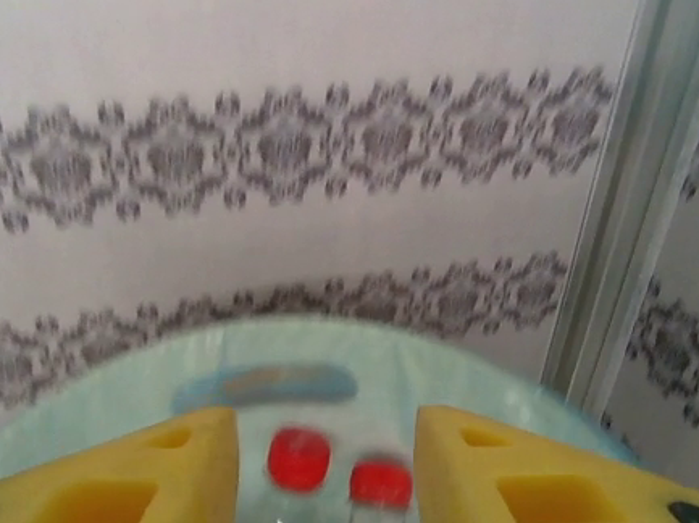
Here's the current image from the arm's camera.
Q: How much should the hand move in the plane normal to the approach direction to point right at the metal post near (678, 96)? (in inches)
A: 7.9 inches to the right and 1.2 inches down
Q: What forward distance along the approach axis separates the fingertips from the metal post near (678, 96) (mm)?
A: 276 millimetres
